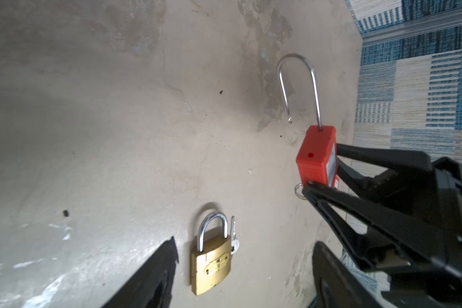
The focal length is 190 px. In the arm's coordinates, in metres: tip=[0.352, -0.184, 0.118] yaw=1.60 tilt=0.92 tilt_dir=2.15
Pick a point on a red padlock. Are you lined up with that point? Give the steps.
Red padlock: at (315, 155)
Where the gripper would land, going straight down: (150, 204)
Error right in the picture: about 0.069 m
Error up in the picture: about 0.041 m
Picture right, in the arm's axes = (cos(yaw), sin(yaw)) = (cos(1.60), sin(1.60)) = (-0.029, 1.000)
Picture up, in the arm's axes = (-sin(yaw), cos(yaw)) = (-1.000, -0.029)
Move = error right * picture right + error up * picture up = 0.069 * (-0.029, 1.000) + 0.041 * (-1.000, -0.029) = (-0.043, 0.068) m
New position = tip + move = (0.352, -0.184) + (-0.043, 0.068) = (0.309, -0.116) m
Length of the move = sqrt((-0.043)^2 + 0.068^2) = 0.080 m
Lined up (within 0.02 m)? 0.080 >= 0.02, so no
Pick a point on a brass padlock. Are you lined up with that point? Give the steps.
Brass padlock: at (211, 264)
Where the gripper would land, going straight down: (150, 204)
Error right in the picture: about 0.054 m
Error up in the picture: about -0.070 m
Picture right, in the arm's axes = (cos(yaw), sin(yaw)) = (cos(1.60), sin(1.60)) = (-0.029, 1.000)
Picture up, in the arm's axes = (-sin(yaw), cos(yaw)) = (-1.000, -0.029)
Move = error right * picture right + error up * picture up = 0.054 * (-0.029, 1.000) + (-0.070) * (-1.000, -0.029) = (0.068, 0.056) m
New position = tip + move = (0.352, -0.184) + (0.068, 0.056) = (0.420, -0.128) m
Length of the move = sqrt(0.068^2 + 0.056^2) = 0.088 m
Lined up (within 0.02 m)? 0.088 >= 0.02, so no
